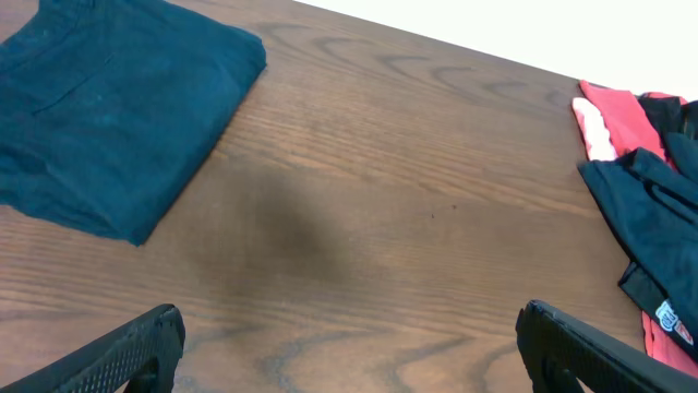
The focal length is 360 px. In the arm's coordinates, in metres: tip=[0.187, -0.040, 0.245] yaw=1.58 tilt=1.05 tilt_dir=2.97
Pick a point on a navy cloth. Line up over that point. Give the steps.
Navy cloth: pixel (129, 74)
Going straight down, the gripper lands at: (261, 389)
Offset right in the image ≈ -0.189 m
Offset up in the image ≈ 0.300 m
Image right, in the arm's axes = (cos(yaw), sin(yaw)) = (cos(1.58), sin(1.58)) = (-0.009, 1.000)
Image up, in the arm's axes = (-sin(yaw), cos(yaw)) = (-1.000, -0.009)
Move = offset right × image right + offset up × image up = -0.189 × (-0.009, 1.000) + 0.300 × (-1.000, -0.009) = (-0.298, -0.192) m
New position = tip + move = (0.187, -0.040) + (-0.298, -0.192) = (-0.111, -0.232) m
Length of the move = √((-0.298)² + (-0.192)²) = 0.354 m
Already lined up (within 0.02 m)? 0.354 ≥ 0.02, so no
